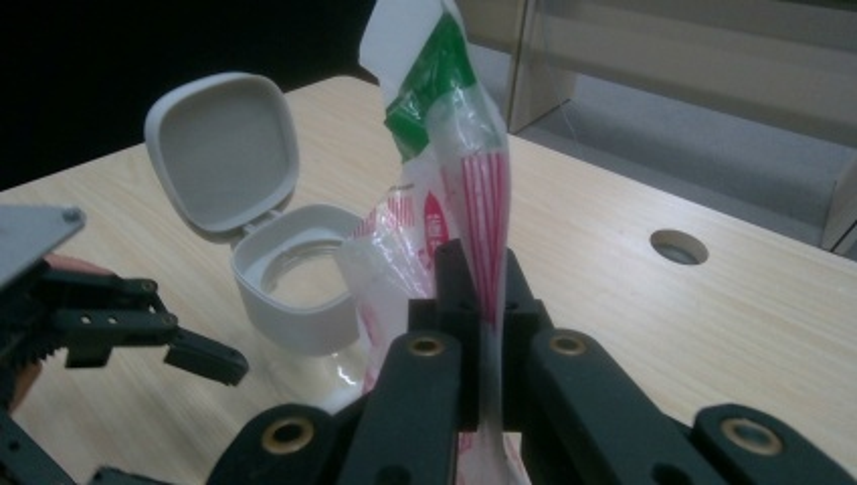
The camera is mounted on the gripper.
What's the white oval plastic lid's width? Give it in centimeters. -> 7.4
